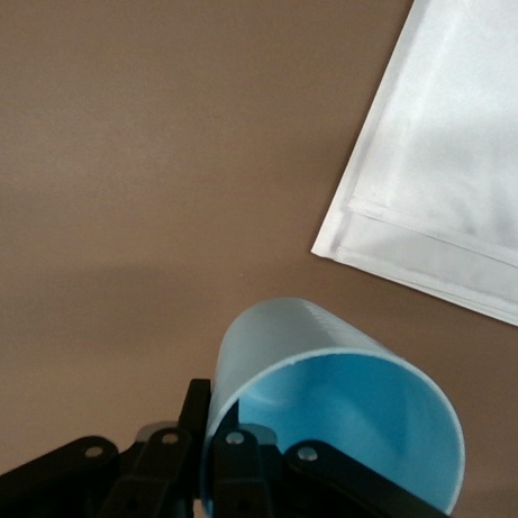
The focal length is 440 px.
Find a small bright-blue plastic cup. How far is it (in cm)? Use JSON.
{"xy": [308, 378], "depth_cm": 21.2}
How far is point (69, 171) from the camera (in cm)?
32.2
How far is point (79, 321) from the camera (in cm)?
34.9
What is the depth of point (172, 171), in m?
0.319
